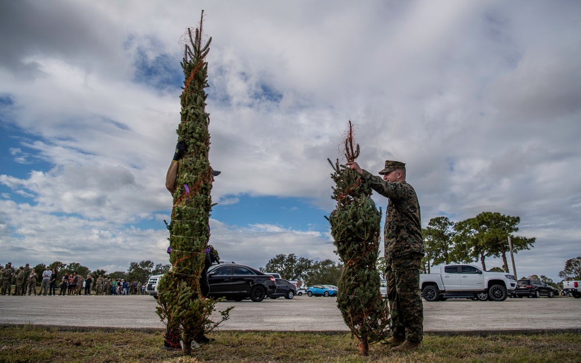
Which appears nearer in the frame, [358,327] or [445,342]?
[358,327]

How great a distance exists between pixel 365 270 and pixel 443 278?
52.8 feet

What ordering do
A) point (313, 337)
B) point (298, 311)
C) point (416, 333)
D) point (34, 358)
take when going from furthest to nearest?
point (298, 311)
point (313, 337)
point (416, 333)
point (34, 358)

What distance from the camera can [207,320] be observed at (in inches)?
145

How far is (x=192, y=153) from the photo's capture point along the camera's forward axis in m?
3.96

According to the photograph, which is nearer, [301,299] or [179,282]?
[179,282]

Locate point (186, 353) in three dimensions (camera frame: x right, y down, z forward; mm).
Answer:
(-1019, 1695, 3600)

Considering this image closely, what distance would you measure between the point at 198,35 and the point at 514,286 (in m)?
22.3

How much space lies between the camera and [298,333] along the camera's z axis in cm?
520

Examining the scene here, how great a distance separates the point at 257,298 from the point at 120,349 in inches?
444

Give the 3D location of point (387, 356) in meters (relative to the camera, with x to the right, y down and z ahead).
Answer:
(0.98, 1.77, 3.70)

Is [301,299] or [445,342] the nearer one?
[445,342]

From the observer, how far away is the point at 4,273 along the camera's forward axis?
792 inches

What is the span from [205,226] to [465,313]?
8.14m

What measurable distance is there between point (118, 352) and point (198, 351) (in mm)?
779

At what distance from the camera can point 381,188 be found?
4051mm

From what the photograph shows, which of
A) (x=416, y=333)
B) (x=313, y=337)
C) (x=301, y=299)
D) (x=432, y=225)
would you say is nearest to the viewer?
(x=416, y=333)

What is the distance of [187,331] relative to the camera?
3.56 metres

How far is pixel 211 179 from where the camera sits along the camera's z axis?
13.2ft

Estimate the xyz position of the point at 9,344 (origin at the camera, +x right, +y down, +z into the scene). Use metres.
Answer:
(-3.00, 1.74, 3.91)

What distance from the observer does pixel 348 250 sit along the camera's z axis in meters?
3.74

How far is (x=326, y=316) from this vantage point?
332 inches

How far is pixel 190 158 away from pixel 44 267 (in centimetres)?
7699
